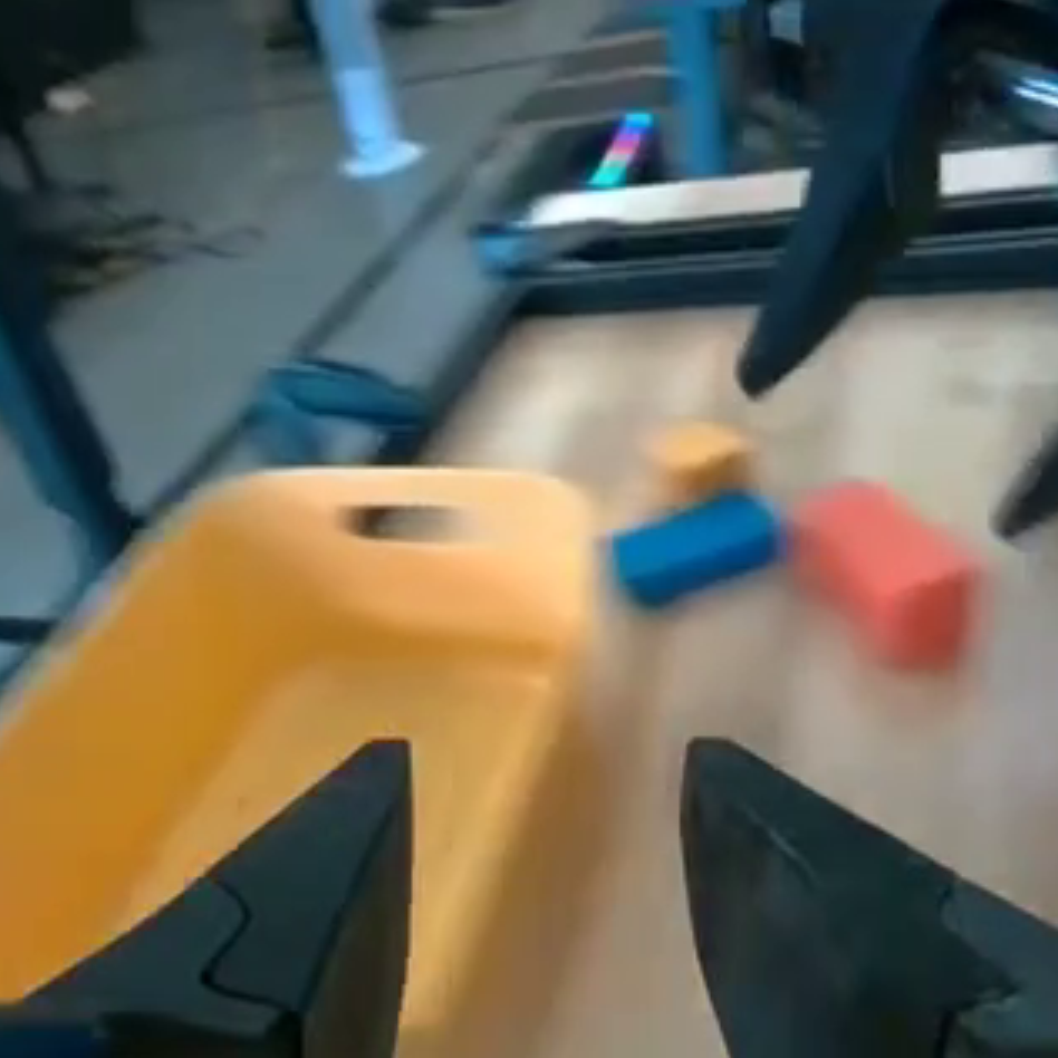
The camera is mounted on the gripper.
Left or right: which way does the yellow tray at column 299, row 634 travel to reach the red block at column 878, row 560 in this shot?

Right

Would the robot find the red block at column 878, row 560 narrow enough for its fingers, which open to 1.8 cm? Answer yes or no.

No

